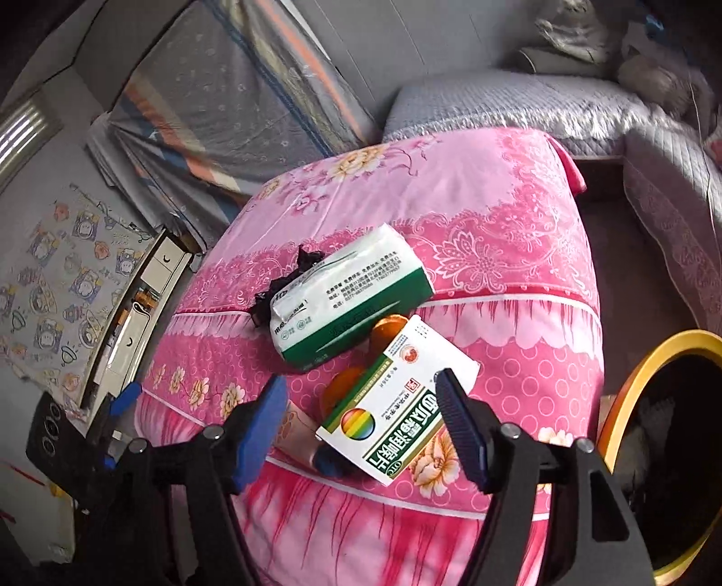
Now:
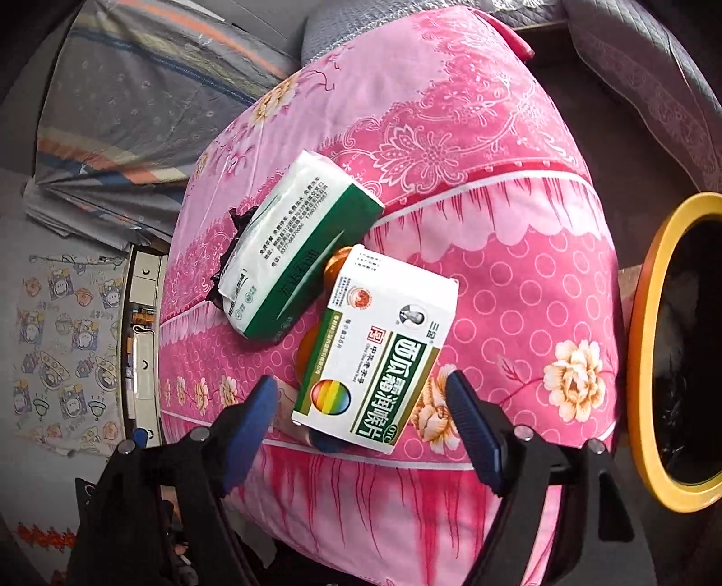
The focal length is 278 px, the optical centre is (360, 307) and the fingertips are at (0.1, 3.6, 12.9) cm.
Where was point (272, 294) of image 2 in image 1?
[323, 330]
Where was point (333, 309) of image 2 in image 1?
[387, 355]
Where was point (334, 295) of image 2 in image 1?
[391, 345]
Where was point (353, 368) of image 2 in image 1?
[385, 406]
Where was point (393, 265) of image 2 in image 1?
[438, 338]
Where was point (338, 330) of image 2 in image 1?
[385, 373]
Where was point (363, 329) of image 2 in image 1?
[404, 378]
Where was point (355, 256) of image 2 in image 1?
[414, 323]
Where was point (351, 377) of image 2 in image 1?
[381, 412]
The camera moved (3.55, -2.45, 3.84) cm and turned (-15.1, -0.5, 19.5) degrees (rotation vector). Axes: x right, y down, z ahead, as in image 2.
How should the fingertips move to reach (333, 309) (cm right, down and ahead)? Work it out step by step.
In image 1: (387, 355)
Lens distortion: small
Without the rotation = (387, 355) rotated by (15.1, 0.5, -19.5) degrees = (391, 270)
Shift in x = 391 - 333 = 58 px
Pixels from centre = 391 - 360 = 31 px
Depth = (focal length × move right - pixels from centre × move ahead) / shift = (278 × 3.55 - 31 × 3.84) / 58 = (986.9 - 119.04) / 58 = 867.86 / 58 = 15.0 cm
Right of the camera = (x - centre x) × depth / focal length = (333 - 360) × 15.0 / 278 = -1.5 cm
Down from the camera = (y - centre y) × depth / focal length = (309 - 307) × 15.0 / 278 = 0.1 cm
From the fingertips = (right, down, depth) - fingertips = (-1.5, 0.1, 15.0) - (0.1, 3.6, 12.9) = (-1.6, -3.5, 2.1) cm
Is that point where the fingertips would close? no
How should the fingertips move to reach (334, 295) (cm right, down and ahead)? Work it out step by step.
In image 1: (391, 345)
Lens distortion: small
Without the rotation = (391, 345) rotated by (15.1, 0.5, -19.5) degrees = (392, 260)
Shift in x = 392 - 334 = 58 px
Pixels from centre = 392 - 360 = 32 px
Depth = (focal length × move right - pixels from centre × move ahead) / shift = (278 × 3.55 - 32 × 3.84) / 58 = (986.9 - 122.88) / 58 = 864.02 / 58 = 14.9 cm
Right of the camera = (x - centre x) × depth / focal length = (334 - 360) × 14.9 / 278 = -1.4 cm
Down from the camera = (y - centre y) × depth / focal length = (295 - 307) × 14.9 / 278 = -0.6 cm
From the fingertips = (right, down, depth) - fingertips = (-1.4, -0.6, 14.9) - (0.1, 3.6, 12.9) = (-1.5, -4.2, 2.0) cm
Is that point where the fingertips would close? no
